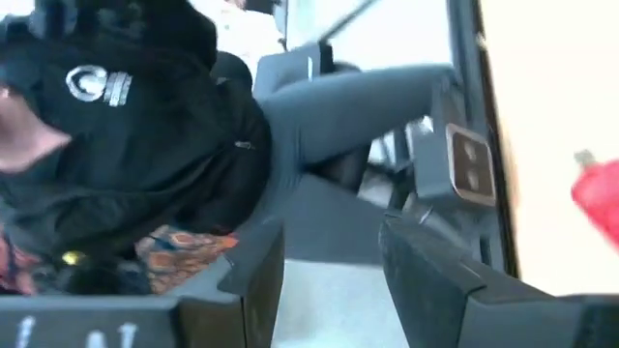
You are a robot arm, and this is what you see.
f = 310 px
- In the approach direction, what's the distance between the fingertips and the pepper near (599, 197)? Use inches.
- 1.6 inches
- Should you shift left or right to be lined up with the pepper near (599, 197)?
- right
